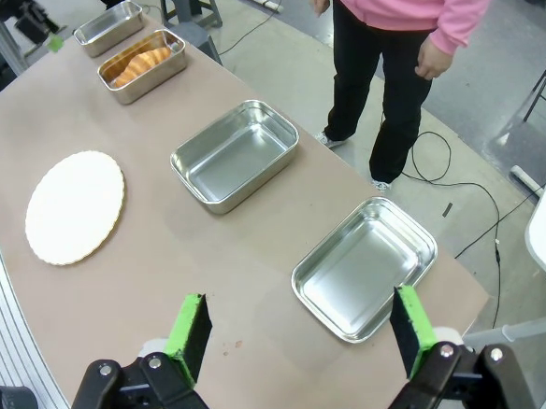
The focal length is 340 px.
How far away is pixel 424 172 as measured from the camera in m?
1.565

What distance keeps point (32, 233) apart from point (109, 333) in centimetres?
25.1

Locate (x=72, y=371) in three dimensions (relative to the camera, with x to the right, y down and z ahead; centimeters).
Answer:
(-31.5, 25.9, 41.6)

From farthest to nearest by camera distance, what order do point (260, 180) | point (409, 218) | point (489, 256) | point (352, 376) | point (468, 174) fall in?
point (468, 174), point (489, 256), point (260, 180), point (409, 218), point (352, 376)

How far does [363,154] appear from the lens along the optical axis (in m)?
1.613

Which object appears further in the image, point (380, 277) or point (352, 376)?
point (380, 277)

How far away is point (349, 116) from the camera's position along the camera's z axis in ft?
4.482

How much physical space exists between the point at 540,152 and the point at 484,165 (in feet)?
1.631

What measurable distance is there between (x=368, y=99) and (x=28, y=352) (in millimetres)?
1891

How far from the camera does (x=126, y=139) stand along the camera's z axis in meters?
0.603

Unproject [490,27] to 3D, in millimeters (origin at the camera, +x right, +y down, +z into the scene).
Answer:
(1812, -1496, 2130)

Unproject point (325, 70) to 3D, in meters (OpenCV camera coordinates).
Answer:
(0.319, -0.822, 1.937)

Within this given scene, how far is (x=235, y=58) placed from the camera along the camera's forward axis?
6.708ft

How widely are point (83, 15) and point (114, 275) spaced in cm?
310.4

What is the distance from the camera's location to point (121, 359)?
0.425 metres

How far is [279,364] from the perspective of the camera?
41.6 centimetres

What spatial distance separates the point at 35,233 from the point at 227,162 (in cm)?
38.4

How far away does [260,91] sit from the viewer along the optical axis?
1893mm

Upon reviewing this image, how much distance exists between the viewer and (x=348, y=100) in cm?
127.2

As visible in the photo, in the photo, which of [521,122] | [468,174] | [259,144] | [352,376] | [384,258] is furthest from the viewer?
[521,122]

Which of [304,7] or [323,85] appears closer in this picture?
[323,85]

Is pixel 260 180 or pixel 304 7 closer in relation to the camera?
pixel 260 180

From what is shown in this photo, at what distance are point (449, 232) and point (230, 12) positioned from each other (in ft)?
7.114
